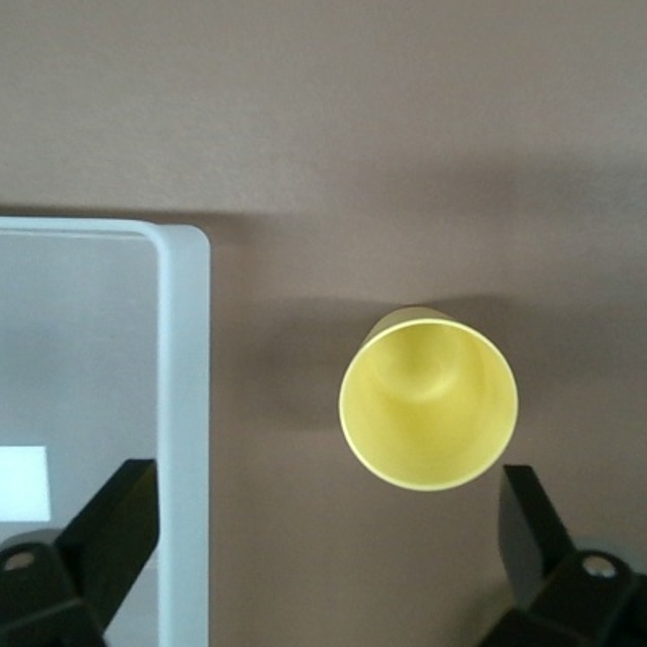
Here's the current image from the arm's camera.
(1) Robot, how far are your fingertips from the small white label?
[1] 11.2 inches
[2] 23.6 inches
[3] 5.3 inches
Solution: 1
